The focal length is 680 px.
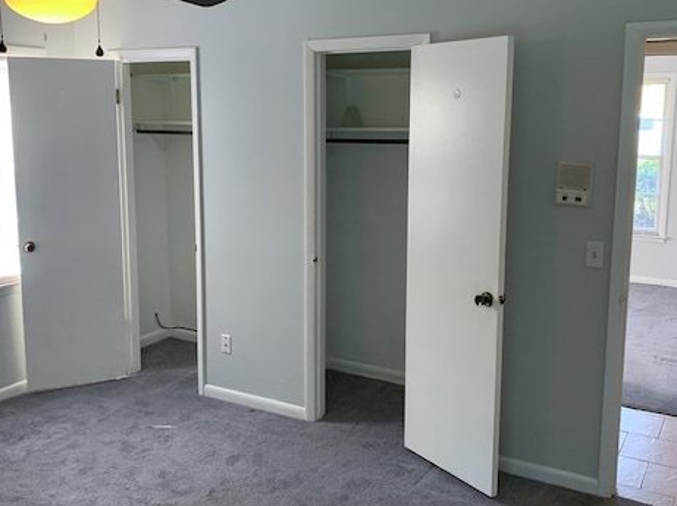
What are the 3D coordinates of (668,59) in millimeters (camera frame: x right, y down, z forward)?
(3278, -1924, 6732)

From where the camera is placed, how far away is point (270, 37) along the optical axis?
3661mm

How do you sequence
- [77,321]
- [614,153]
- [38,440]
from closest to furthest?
[614,153] < [38,440] < [77,321]

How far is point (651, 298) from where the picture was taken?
6.59 metres

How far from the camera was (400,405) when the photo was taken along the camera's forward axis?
4124mm

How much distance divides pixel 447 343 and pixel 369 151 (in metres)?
1.58

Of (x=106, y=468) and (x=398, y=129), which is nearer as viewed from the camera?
(x=106, y=468)

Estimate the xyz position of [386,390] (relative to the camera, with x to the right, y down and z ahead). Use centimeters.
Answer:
(31, 87, 437)

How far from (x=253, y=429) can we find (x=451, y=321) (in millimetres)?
1328

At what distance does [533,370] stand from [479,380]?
12.0 inches

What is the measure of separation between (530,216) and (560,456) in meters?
1.14

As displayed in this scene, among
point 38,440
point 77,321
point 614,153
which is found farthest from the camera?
point 77,321

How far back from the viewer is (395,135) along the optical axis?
13.7 ft

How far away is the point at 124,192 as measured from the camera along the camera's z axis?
4.38m

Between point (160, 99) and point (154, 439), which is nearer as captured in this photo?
point (154, 439)

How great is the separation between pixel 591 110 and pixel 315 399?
2128 millimetres

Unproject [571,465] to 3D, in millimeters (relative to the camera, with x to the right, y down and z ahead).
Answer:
(1086, 989, 3215)

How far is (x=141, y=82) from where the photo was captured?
4891mm

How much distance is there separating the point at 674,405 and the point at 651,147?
12.3 feet

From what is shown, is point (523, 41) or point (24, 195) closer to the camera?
point (523, 41)

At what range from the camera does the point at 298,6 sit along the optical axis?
3551mm

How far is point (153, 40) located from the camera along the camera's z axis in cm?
405

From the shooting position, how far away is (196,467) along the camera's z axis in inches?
133
